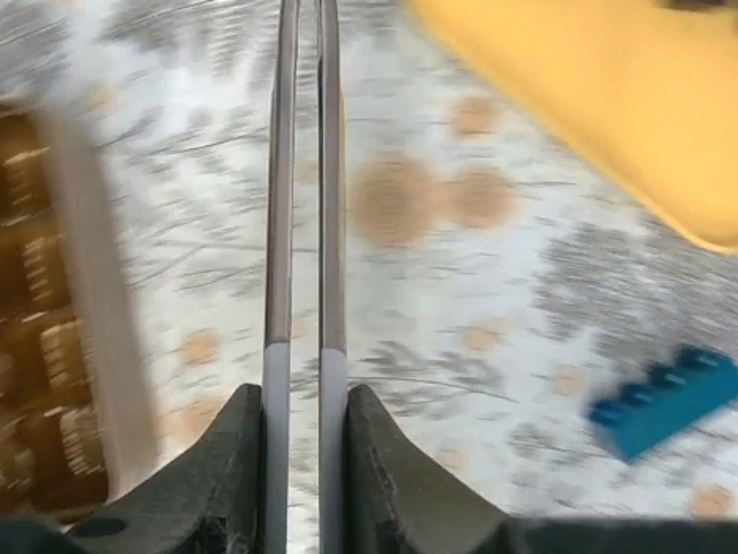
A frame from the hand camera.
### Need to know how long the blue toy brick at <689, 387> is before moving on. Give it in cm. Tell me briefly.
Around 6.5 centimetres long.

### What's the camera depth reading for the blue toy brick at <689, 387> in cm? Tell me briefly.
Maybe 29.7 centimetres.

